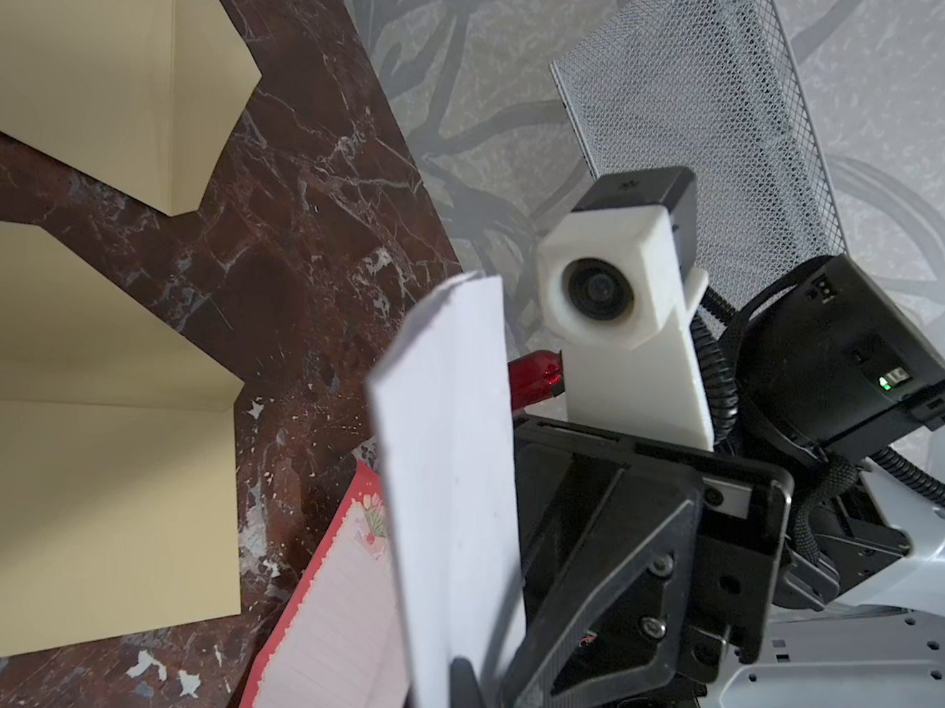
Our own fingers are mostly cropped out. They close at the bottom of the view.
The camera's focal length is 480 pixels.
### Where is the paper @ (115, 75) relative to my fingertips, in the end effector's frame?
19.8 centimeters to the left, then 12.5 centimeters up, then 27.7 centimeters forward

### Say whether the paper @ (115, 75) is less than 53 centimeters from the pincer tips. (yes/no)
Yes

